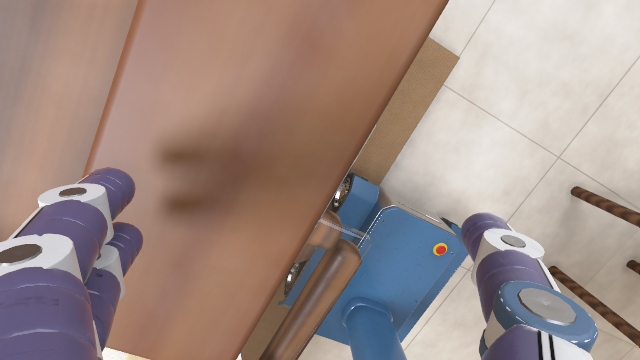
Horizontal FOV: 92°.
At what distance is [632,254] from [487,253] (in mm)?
1999

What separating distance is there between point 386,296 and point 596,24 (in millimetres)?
1196

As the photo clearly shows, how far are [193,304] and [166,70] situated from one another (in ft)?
0.393

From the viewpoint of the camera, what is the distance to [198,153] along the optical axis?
0.140 meters

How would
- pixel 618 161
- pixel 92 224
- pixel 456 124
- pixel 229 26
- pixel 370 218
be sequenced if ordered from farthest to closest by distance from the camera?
1. pixel 618 161
2. pixel 456 124
3. pixel 370 218
4. pixel 229 26
5. pixel 92 224

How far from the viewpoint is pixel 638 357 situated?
174.8 cm

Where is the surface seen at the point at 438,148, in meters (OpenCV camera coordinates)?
(0.455, -0.121, 1.199)

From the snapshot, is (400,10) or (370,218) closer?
(400,10)

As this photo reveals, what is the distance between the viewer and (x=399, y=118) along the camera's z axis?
1.132 m

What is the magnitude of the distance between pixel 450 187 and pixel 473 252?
1240mm

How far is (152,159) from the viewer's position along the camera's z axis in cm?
14.0

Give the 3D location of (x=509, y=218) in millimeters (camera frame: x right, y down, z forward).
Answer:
(814, 165, 1342)

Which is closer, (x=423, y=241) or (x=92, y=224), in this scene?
(x=92, y=224)

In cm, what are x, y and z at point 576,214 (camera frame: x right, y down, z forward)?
(112.1, 15.1, 136.5)

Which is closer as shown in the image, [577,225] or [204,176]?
[204,176]

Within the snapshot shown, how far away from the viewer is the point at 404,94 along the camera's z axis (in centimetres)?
110.3

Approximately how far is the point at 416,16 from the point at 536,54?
1275mm

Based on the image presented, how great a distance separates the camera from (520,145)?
48.22 inches

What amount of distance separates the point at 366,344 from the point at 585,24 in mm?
1297

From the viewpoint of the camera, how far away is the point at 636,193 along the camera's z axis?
135.3cm

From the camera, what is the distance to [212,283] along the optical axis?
0.166 m

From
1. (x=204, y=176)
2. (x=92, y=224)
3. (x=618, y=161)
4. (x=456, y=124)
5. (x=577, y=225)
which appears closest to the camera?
(x=92, y=224)

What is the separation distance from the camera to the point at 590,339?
0.221ft
